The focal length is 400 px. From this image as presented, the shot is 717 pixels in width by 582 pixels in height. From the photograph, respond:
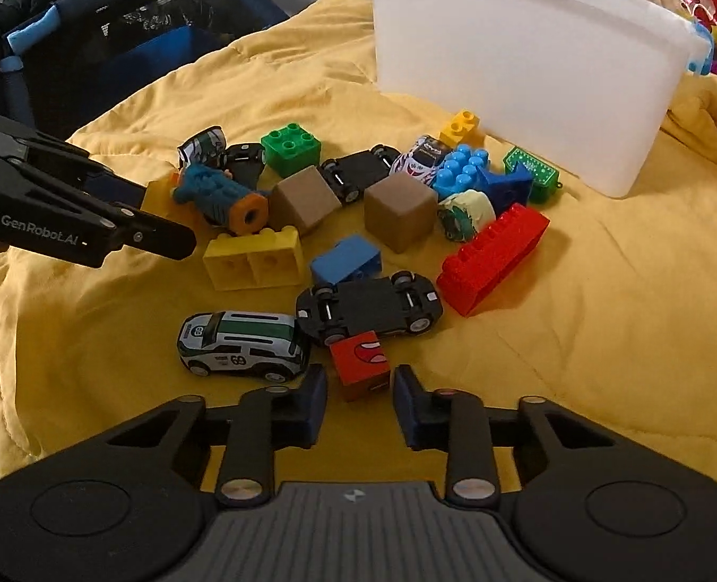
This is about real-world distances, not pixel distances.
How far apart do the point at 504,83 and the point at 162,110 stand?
33.0 cm

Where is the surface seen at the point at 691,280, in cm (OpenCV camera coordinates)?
(21.6, -0.5, 19.0)

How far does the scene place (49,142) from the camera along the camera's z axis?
169 mm

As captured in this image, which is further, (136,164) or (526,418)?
(136,164)

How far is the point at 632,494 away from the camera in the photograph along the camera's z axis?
48 mm

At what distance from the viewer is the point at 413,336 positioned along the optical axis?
18.5 centimetres

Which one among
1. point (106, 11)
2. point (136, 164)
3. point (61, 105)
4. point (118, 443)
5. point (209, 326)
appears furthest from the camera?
point (61, 105)

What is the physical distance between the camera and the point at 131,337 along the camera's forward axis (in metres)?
0.189

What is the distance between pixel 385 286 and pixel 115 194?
168 millimetres

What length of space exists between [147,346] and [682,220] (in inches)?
14.56

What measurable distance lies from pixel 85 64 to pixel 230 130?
0.489 m

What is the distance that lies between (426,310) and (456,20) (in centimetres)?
21.5

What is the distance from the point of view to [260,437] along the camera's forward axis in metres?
0.074

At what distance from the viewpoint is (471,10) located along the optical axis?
0.217 meters

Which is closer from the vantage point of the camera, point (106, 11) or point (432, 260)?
point (432, 260)

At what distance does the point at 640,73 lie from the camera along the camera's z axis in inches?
6.60

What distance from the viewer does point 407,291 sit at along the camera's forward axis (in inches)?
7.40

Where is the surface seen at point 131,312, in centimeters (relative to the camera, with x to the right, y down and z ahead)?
(-12.9, 1.3, 19.9)

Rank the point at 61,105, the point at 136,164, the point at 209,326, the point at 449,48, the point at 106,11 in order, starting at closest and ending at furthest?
the point at 209,326
the point at 449,48
the point at 136,164
the point at 106,11
the point at 61,105

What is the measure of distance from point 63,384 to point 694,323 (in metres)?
0.364

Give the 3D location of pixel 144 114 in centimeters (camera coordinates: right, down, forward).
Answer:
(-22.8, -18.6, 34.7)

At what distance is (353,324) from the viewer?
0.566 feet

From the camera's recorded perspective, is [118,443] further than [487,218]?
No
